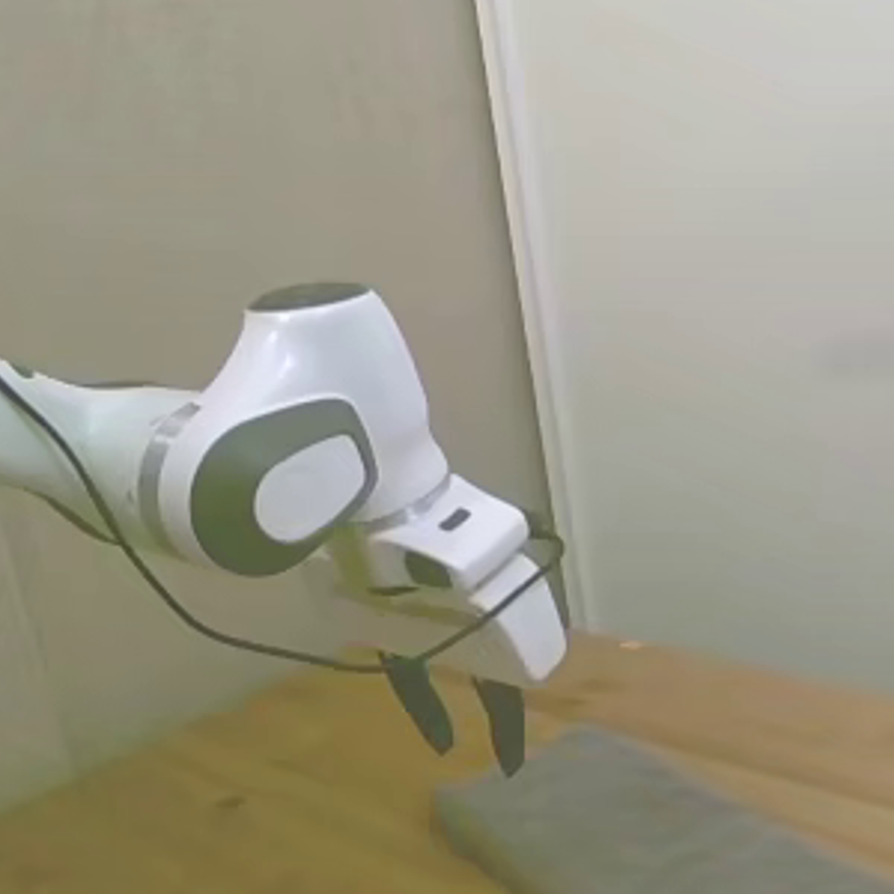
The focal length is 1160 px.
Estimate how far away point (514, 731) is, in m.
0.786
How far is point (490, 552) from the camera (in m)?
0.676
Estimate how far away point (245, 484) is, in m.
0.584
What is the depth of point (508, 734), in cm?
78.1
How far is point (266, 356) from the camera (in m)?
0.622
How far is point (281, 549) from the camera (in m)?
0.605
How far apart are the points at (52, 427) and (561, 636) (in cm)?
31.0
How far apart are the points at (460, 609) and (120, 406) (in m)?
0.226
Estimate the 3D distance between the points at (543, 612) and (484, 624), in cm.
3.7
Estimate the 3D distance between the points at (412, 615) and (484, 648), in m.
0.058
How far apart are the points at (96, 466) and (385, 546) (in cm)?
16.3
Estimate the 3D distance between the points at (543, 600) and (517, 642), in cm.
3.2
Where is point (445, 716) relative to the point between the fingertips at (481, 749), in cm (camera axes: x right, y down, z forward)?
-2.5, -2.2, 0.3
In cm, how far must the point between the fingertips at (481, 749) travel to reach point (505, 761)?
3.4
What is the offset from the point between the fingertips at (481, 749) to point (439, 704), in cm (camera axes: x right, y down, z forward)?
-2.9, -3.2, -0.3
